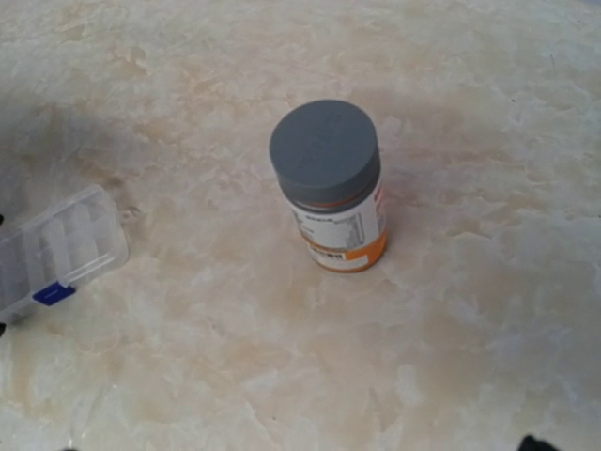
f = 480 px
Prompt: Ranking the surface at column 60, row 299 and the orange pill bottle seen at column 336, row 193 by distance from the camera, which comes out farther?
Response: The surface at column 60, row 299

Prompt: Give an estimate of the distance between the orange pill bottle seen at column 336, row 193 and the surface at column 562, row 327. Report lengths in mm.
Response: 168 mm

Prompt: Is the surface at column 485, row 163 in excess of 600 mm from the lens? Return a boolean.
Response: False

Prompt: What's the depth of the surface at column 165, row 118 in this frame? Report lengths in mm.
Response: 395 mm

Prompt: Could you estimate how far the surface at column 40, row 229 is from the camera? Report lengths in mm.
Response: 369 mm

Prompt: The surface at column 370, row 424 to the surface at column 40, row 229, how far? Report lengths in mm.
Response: 298 mm

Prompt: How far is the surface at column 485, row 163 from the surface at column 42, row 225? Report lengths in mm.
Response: 349 mm

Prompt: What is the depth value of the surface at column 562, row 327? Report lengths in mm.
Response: 263 mm

